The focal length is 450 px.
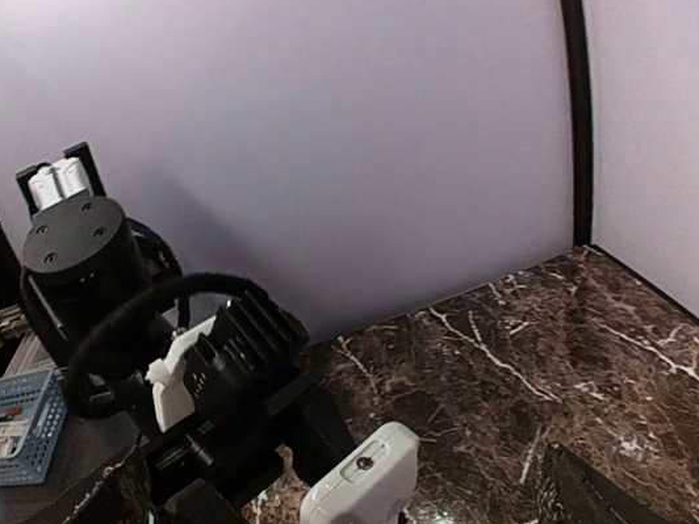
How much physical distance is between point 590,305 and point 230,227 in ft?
1.92

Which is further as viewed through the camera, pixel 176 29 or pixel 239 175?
pixel 239 175

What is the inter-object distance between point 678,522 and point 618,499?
0.47 meters

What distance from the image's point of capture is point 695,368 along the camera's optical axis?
489 millimetres

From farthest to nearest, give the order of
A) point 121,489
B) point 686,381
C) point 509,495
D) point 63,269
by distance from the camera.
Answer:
1. point 686,381
2. point 509,495
3. point 63,269
4. point 121,489

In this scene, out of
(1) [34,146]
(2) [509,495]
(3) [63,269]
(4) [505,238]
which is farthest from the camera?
(4) [505,238]

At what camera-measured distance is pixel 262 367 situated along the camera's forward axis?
137mm

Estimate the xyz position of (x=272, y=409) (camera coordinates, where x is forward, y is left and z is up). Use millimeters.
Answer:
(200, 35, -68)

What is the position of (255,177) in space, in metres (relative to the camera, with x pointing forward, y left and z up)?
(0.639, 0.137, 0.122)

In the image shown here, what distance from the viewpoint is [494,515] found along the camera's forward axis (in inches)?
16.49

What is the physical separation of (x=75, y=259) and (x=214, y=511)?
0.12 m

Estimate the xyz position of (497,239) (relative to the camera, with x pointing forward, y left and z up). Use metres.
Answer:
(0.803, -0.274, 0.040)

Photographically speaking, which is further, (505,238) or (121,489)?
(505,238)

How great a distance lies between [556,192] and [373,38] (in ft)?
1.50

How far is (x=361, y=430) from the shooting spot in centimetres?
56.8

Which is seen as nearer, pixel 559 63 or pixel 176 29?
pixel 176 29

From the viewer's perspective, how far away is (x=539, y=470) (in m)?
0.45

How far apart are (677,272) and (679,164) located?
0.18 m

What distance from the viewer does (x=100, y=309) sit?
0.605ft

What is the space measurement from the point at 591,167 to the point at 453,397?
51.8 centimetres

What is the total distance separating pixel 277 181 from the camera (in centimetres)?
65.2

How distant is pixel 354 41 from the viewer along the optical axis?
58.8 cm

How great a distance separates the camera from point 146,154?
0.58 meters
